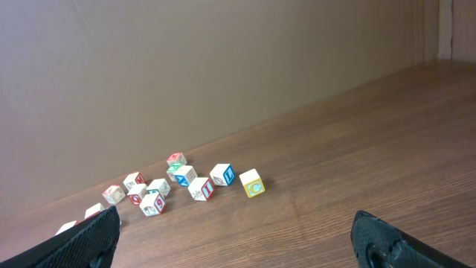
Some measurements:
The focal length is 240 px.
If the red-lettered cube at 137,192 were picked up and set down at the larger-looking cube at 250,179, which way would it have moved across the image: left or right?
right
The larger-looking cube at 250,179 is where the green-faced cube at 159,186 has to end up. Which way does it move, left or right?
right
